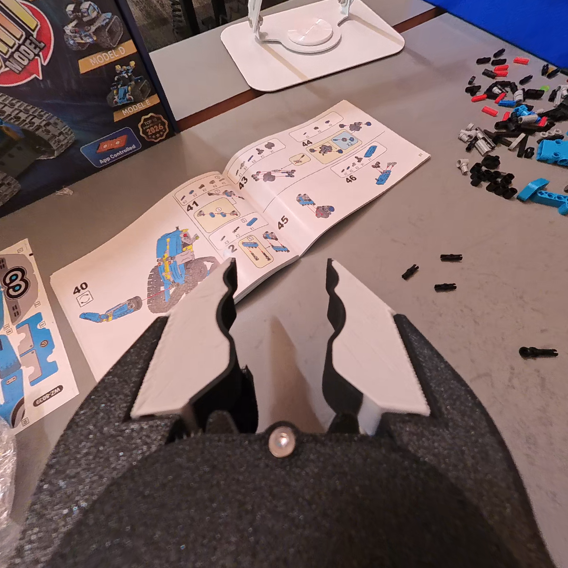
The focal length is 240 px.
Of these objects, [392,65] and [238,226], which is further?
[392,65]

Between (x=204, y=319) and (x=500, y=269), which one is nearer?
(x=204, y=319)

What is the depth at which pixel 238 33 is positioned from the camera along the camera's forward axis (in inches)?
13.83

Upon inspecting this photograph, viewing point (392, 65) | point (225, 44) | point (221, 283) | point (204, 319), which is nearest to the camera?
point (204, 319)

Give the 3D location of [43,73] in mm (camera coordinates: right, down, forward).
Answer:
(-182, -159, 184)

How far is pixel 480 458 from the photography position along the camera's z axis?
0.053 m

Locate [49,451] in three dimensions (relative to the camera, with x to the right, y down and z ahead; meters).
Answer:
(-0.163, 0.116, 0.170)

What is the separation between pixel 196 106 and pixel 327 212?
9.02 inches

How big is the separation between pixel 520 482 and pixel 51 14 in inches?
12.76

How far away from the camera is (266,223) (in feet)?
0.739

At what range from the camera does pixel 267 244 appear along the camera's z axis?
8.35 inches

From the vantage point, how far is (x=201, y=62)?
1.097ft

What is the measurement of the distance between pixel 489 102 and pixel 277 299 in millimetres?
343

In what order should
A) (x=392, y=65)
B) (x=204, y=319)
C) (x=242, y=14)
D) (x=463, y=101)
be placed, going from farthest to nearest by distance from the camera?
(x=242, y=14) → (x=392, y=65) → (x=463, y=101) → (x=204, y=319)

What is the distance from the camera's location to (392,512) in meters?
0.042

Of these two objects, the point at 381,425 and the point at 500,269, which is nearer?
the point at 381,425

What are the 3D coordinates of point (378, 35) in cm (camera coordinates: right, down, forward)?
(13.1, -34.5, 33.8)

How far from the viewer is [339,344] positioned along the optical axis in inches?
3.13

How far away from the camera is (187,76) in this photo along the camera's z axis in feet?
1.064

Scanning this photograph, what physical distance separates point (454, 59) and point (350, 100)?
160 millimetres

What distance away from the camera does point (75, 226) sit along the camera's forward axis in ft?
0.788

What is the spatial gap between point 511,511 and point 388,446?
0.91 inches

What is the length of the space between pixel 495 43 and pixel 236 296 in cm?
48.2
